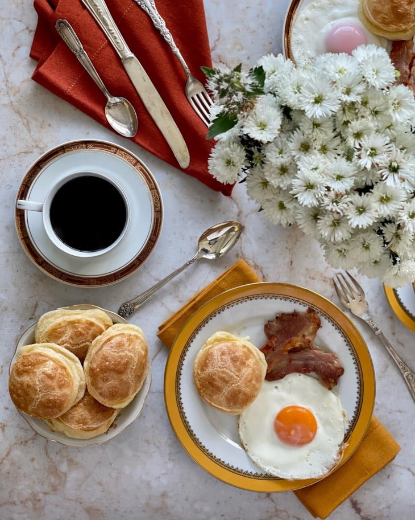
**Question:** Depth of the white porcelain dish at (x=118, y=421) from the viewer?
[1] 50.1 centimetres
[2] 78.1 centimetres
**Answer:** [2]

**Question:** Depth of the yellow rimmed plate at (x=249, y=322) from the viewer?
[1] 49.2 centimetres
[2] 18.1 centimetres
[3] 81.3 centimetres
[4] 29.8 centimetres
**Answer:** [3]

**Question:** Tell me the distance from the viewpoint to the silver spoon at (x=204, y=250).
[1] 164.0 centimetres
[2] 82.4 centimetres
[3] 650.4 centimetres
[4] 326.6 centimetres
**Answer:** [2]

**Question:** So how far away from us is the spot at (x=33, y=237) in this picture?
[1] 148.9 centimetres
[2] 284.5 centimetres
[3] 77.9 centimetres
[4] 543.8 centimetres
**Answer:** [3]

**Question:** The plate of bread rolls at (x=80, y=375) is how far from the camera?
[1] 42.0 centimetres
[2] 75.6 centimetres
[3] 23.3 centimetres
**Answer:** [2]

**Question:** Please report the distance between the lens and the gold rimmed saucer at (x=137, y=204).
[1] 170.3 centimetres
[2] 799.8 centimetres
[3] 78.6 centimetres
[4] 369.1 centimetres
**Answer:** [3]

